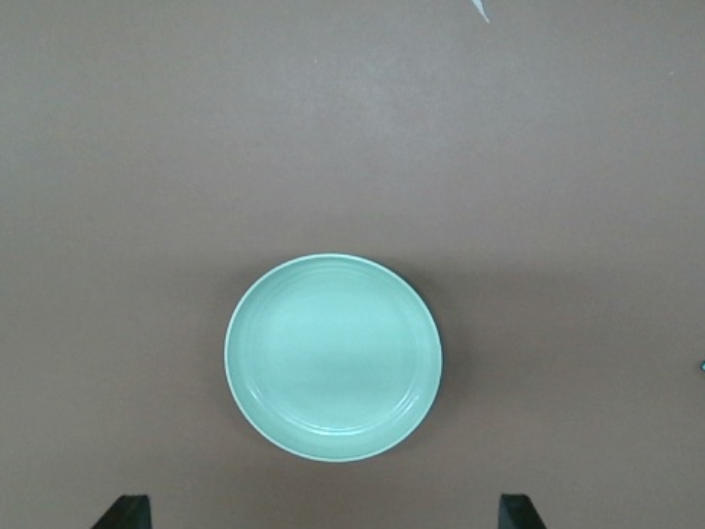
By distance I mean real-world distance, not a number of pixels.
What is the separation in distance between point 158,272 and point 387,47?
29.1 cm

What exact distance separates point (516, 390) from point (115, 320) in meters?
0.388

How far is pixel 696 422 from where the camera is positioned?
541mm

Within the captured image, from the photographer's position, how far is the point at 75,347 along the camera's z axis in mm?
574

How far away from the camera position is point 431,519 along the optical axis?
576 mm

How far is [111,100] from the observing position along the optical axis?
0.533m

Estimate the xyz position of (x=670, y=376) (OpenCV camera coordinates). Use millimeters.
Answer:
(297, 105, 536)

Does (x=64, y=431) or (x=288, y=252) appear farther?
(x=64, y=431)

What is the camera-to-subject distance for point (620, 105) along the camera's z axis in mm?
503

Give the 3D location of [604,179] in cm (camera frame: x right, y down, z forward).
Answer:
(22.1, -7.4, 51.4)

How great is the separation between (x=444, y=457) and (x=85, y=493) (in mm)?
370

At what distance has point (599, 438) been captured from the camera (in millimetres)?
550

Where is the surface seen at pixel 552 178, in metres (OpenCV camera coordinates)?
(0.176, -0.076, 0.516)

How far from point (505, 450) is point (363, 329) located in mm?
184

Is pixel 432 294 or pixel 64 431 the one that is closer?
pixel 432 294

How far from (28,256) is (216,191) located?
0.640 feet

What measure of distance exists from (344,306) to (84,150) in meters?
0.277

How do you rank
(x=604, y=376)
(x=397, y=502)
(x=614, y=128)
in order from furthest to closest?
(x=397, y=502) → (x=604, y=376) → (x=614, y=128)

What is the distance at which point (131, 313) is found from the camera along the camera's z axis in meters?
0.564

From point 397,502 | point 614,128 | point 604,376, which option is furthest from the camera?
point 397,502

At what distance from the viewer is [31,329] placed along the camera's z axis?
57.4 cm

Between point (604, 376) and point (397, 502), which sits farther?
point (397, 502)

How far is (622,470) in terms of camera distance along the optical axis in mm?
554
